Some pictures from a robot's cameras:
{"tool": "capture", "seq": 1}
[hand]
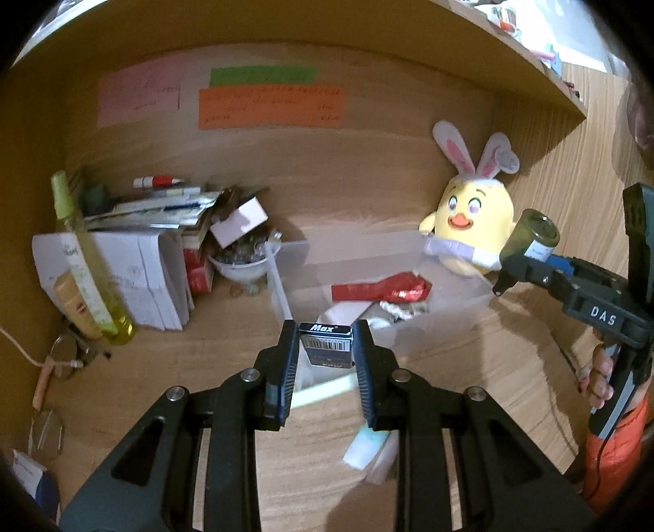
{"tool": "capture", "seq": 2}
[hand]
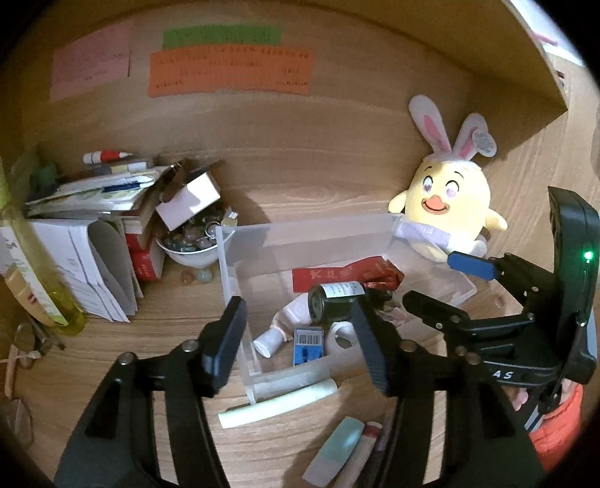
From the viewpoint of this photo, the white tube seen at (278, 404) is 15.9cm away.
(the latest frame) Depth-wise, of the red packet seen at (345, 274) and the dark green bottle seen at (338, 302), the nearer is the dark green bottle.
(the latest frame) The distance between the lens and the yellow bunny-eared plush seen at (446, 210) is 28.8cm.
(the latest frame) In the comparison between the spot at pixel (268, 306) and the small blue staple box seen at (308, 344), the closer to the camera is the small blue staple box seen at (308, 344).
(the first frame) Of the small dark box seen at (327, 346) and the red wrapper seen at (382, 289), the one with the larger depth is the red wrapper.
